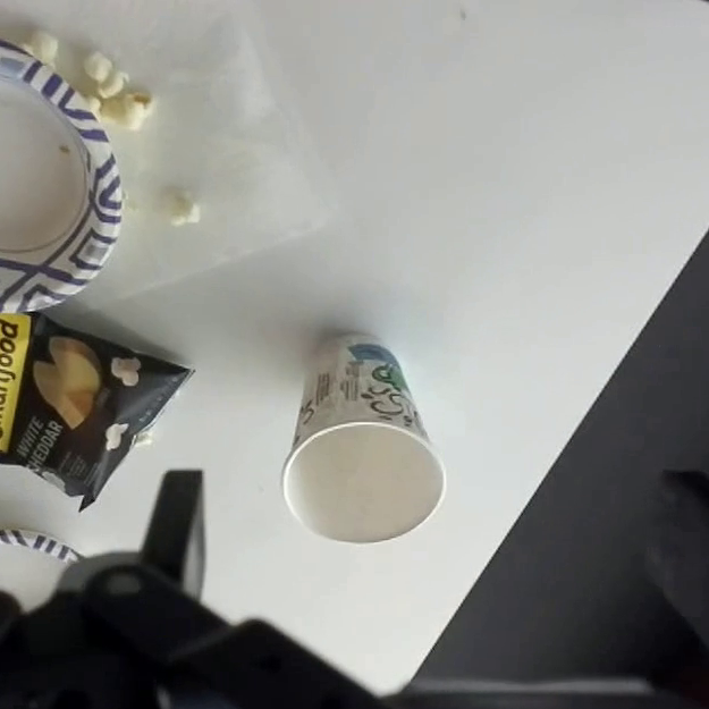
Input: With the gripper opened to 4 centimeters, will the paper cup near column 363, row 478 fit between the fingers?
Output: No.
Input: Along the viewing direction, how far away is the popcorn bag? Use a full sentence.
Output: The popcorn bag is at a depth of 51.7 centimeters.
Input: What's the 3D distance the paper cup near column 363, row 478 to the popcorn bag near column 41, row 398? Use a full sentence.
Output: The vector from the paper cup near column 363, row 478 to the popcorn bag near column 41, row 398 has a length of 20.7 centimeters.
